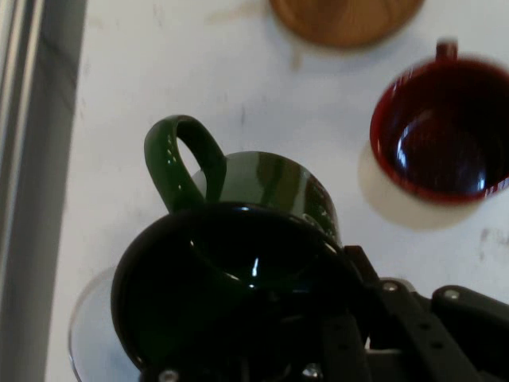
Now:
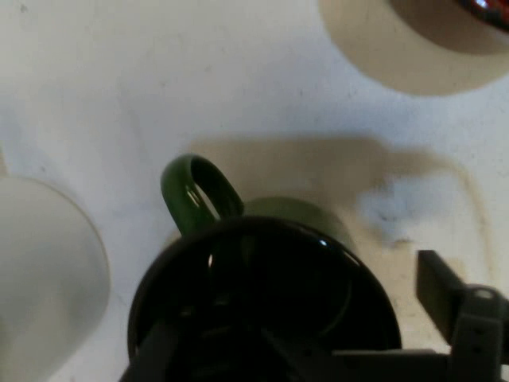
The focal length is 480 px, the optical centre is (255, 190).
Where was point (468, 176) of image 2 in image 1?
[448, 280]
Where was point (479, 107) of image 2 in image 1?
[450, 242]
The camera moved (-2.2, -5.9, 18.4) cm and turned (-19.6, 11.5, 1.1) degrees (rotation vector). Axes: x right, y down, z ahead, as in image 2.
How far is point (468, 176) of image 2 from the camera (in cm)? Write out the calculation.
Same point in image 1: (448, 280)
Lens distortion: small
With the camera's turn undone = (448, 280) rotated by (19.6, -11.5, -1.1) degrees = (342, 111)
Shift in x = 342 − 468 = -126 px
Pixels from centre = 342 − 255 = 87 px
Depth = (focal length × move right − pixels from centre × move ahead) ÷ shift = (480 × (-2.2) − 87 × 18.4) ÷ (-126) = (-1056 − 1600.8) ÷ (-126) = -2656.8 ÷ (-126) = 21.1 cm
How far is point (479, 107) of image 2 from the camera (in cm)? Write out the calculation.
Same point in image 1: (450, 242)
Lens distortion: small
With the camera's turn undone = (450, 242) rotated by (19.6, -11.5, -1.1) degrees = (347, 74)
Shift in x = 347 − 479 = -132 px
Pixels from centre = 347 − 255 = 92 px
Depth = (focal length × move right − pixels from centre × move ahead) ÷ shift = (480 × (-2.2) − 92 × 18.4) ÷ (-132) = (-1056 − 1692.8) ÷ (-132) = -2748.8 ÷ (-132) = 20.8 cm
